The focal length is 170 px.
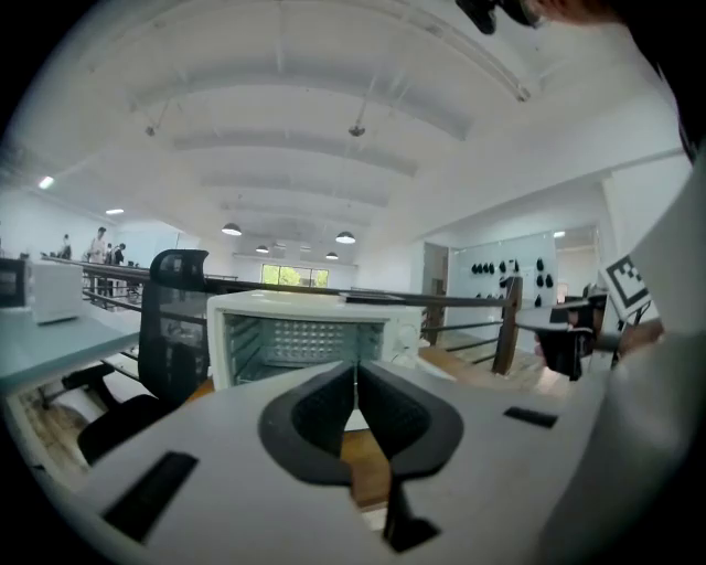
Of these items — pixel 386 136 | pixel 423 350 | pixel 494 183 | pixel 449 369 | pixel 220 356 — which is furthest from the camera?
pixel 386 136

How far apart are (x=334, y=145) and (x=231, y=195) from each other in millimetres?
3668

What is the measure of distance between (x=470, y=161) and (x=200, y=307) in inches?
135.91

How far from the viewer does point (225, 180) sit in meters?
3.535

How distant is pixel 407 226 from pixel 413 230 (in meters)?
0.288

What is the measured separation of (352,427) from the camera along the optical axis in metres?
0.259

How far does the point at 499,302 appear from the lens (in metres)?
1.275

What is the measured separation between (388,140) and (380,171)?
934 millimetres

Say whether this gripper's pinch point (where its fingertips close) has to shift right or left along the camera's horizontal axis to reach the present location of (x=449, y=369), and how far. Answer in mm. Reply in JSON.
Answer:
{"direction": "right", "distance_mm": 381}

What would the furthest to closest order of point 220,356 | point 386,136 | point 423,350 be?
point 386,136 > point 423,350 > point 220,356

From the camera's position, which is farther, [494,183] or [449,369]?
[494,183]

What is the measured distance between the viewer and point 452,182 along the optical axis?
235.1 cm

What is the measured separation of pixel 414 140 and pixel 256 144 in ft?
10.431

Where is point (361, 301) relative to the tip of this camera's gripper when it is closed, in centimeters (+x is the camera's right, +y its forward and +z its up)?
(0.8, 26.8, 0.8)

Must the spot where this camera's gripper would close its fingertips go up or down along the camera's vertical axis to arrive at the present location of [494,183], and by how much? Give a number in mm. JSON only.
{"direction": "up", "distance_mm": 1350}

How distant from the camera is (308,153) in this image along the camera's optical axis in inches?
121.42

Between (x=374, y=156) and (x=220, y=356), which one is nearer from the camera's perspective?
(x=220, y=356)

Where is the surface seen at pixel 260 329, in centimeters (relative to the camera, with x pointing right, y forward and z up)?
(-29.3, 47.2, -14.9)

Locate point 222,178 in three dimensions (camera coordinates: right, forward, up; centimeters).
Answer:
(-367.1, 345.1, 289.2)

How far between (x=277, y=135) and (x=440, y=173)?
10.925 feet

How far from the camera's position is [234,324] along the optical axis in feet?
0.979

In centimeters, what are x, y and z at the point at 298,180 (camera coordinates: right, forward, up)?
(-150.4, 394.8, 273.9)

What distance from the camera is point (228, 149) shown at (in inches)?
102.86

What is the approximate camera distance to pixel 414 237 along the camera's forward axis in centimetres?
348.9

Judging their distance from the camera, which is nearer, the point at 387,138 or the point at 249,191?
the point at 387,138

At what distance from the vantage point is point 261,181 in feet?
12.589

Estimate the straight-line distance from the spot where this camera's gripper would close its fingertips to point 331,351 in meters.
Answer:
0.473
